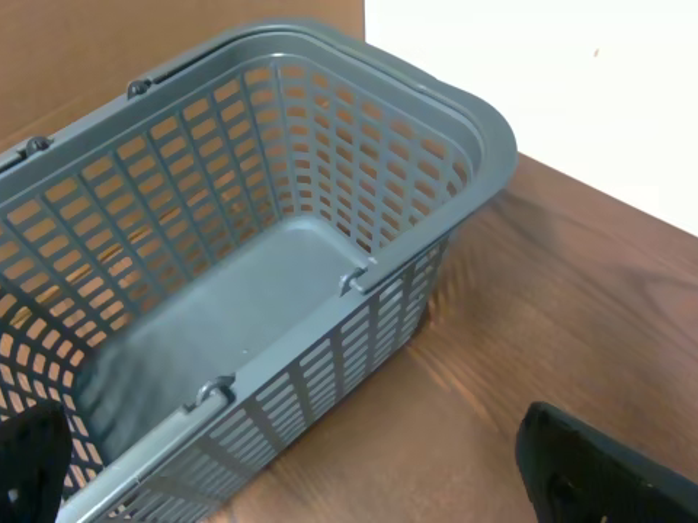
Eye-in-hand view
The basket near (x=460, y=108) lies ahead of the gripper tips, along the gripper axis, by 281 mm.
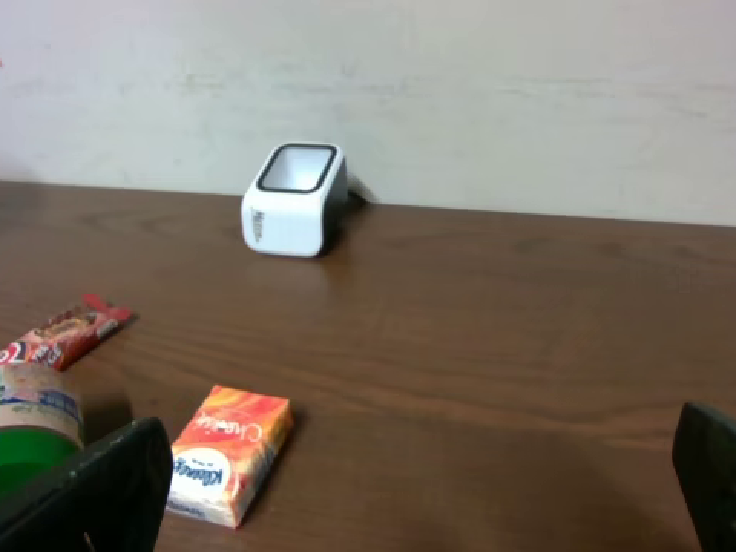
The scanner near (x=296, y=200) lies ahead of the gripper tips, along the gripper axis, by 405 mm.
